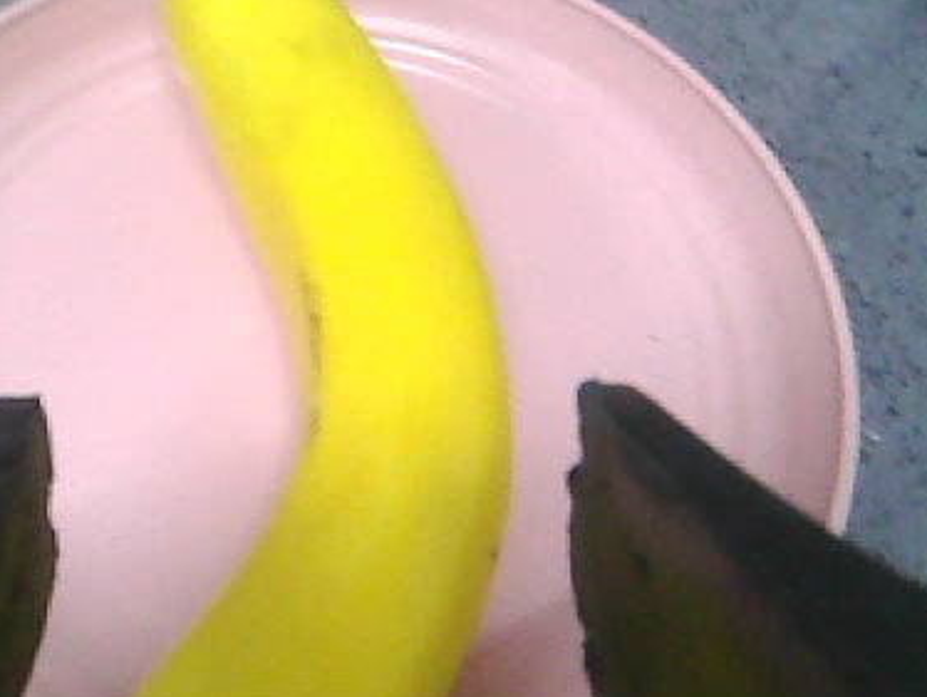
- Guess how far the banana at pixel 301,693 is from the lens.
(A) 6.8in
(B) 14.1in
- (A) 6.8in
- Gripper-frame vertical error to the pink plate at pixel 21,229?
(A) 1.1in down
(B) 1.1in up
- (A) 1.1in down
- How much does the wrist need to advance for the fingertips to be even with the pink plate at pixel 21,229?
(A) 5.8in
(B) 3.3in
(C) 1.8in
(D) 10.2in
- (A) 5.8in
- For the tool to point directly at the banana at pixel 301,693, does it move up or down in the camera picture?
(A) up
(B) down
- (B) down
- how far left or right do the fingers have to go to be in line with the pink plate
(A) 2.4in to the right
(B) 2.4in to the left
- (B) 2.4in to the left
